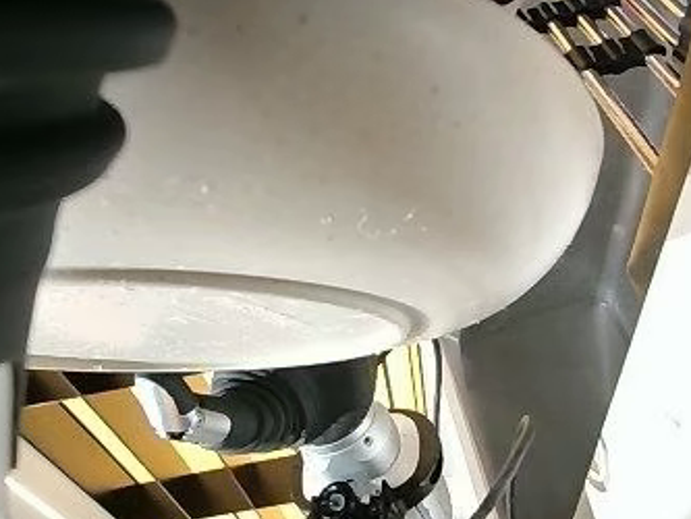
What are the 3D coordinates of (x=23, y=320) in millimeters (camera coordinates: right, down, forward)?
(-41, 8, 78)

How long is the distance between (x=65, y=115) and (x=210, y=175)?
1.29 inches

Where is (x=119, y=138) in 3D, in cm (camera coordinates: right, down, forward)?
(-2.4, -1.3, 6.8)

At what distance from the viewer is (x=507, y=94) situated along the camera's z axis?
0.108 metres

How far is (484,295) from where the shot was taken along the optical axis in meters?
0.139

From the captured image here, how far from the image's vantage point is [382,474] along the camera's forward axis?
42.7 centimetres

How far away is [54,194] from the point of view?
6.4 centimetres

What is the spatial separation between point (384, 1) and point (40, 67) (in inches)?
1.76

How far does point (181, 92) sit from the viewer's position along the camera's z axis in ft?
0.269

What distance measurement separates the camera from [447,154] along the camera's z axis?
106 millimetres

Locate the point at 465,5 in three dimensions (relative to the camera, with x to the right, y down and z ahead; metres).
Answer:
(0.015, -0.033, 0.091)

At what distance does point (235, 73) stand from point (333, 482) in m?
0.376

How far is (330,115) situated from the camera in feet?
0.301

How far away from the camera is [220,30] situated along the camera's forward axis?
0.079 metres

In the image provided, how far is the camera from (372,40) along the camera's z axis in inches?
3.46
